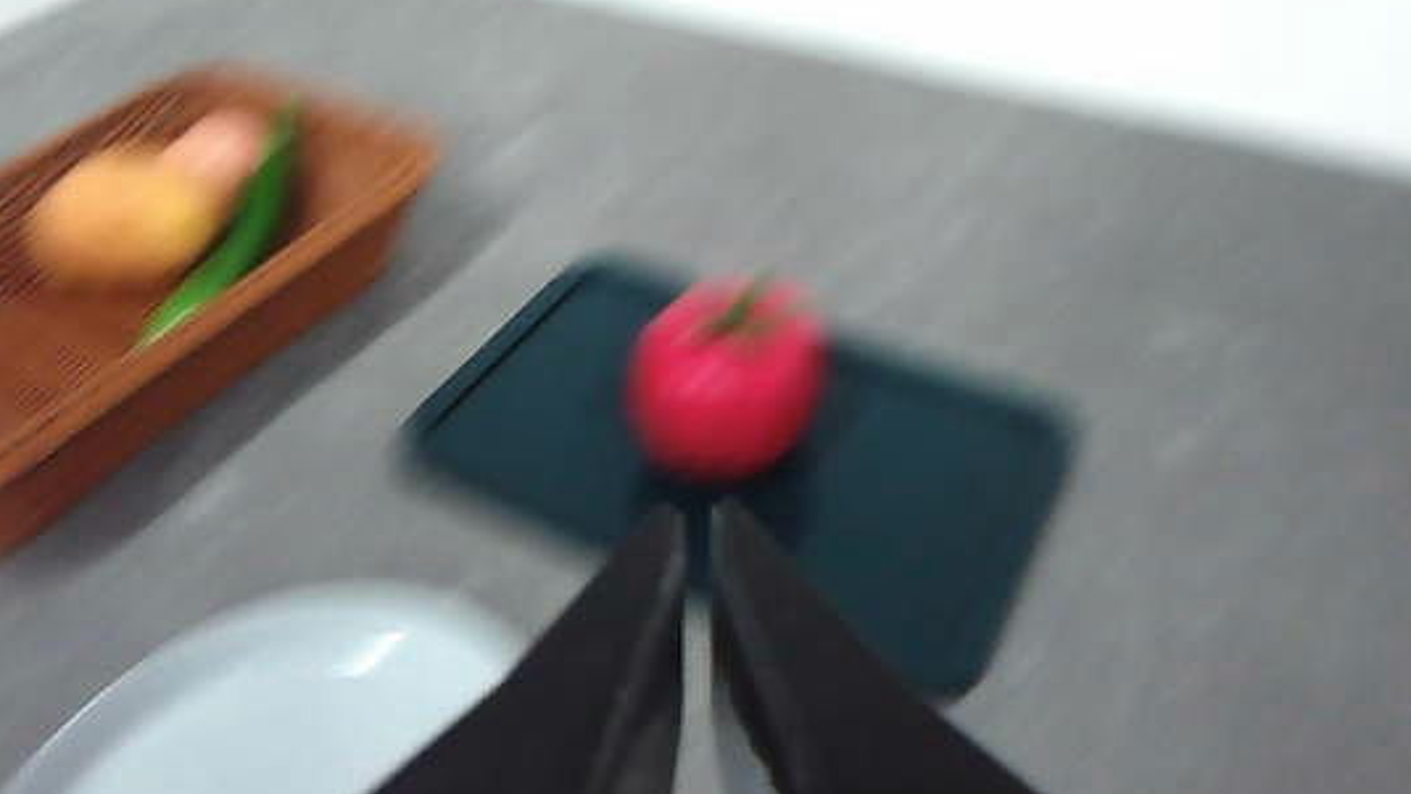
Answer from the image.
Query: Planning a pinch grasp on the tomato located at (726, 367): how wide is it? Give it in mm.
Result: 80
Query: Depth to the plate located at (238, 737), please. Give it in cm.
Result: 41.6
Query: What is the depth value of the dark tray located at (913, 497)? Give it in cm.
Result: 49.5
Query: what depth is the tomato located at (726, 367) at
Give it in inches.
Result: 18.5
